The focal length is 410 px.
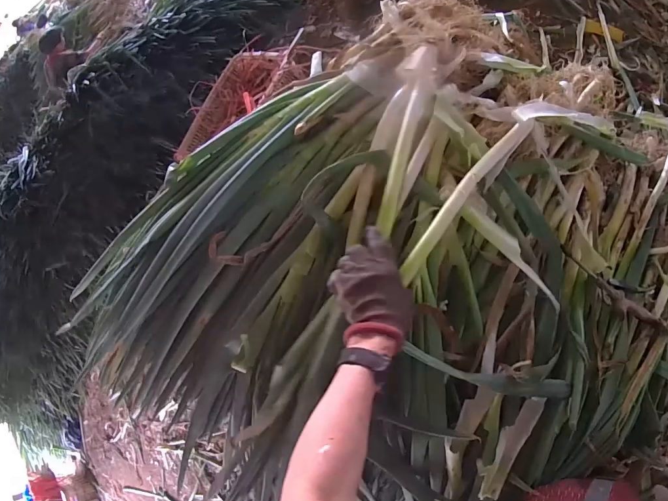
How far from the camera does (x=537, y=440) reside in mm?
540

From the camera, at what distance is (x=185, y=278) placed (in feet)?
2.096

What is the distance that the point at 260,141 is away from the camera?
0.638 metres

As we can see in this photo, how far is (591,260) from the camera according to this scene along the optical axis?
61.7 cm

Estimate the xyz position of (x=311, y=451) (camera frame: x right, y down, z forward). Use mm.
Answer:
(-25, 183, 340)

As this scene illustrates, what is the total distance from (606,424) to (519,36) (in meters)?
0.860

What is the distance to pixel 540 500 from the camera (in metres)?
0.503

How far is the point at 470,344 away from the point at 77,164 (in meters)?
1.915

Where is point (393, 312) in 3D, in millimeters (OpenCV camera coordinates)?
(72, 76, 489)

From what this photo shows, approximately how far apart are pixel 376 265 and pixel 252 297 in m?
0.244

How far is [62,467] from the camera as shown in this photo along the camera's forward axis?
2368 millimetres

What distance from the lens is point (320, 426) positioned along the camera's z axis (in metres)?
0.367

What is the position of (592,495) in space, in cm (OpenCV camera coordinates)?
(31.6, 29.8, 35.7)

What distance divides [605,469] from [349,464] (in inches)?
26.55

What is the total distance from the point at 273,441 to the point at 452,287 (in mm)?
373

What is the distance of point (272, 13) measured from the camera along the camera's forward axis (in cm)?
184.5

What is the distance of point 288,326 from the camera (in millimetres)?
625
